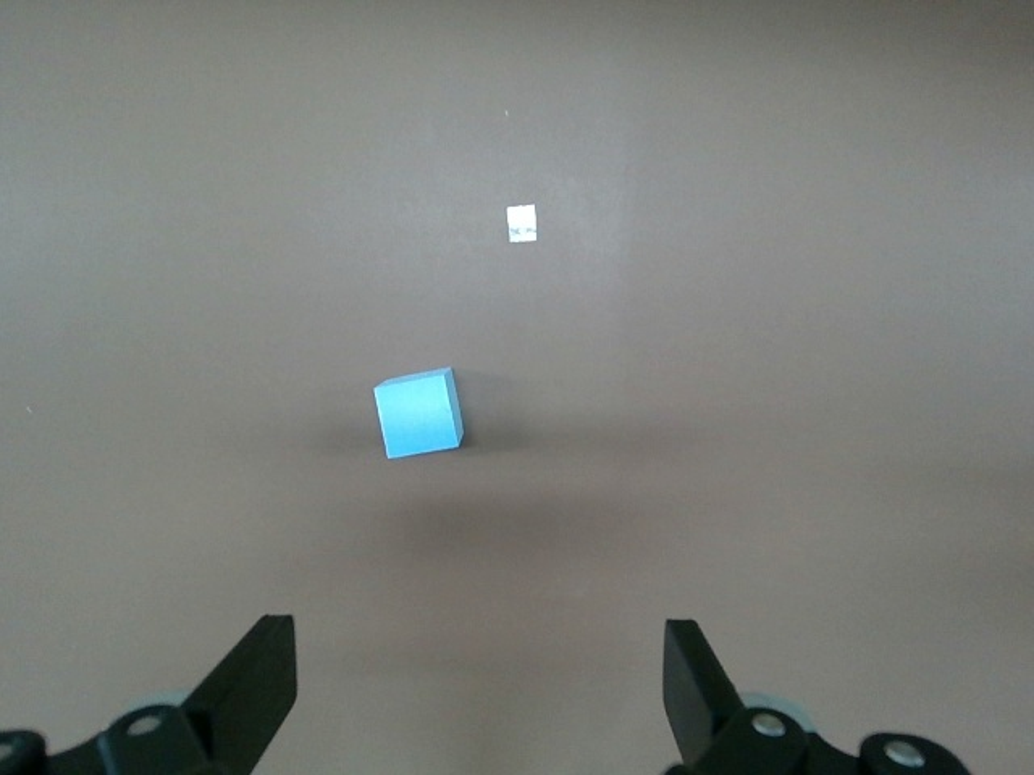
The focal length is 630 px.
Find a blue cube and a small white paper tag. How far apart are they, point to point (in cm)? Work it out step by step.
Blue cube: pixel (419, 414), depth: about 52.6 cm
Small white paper tag: pixel (521, 223), depth: about 54.3 cm
Offset across the image: about 18.5 cm
Depth offset = 54.3 - 52.6 = 1.7 cm
Total distance = sqrt(offset across the image^2 + depth offset^2) = sqrt(18.5^2 + 1.7^2) = 18.6 cm
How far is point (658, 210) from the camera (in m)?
0.542
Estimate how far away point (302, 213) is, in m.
0.538
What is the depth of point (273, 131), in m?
0.525
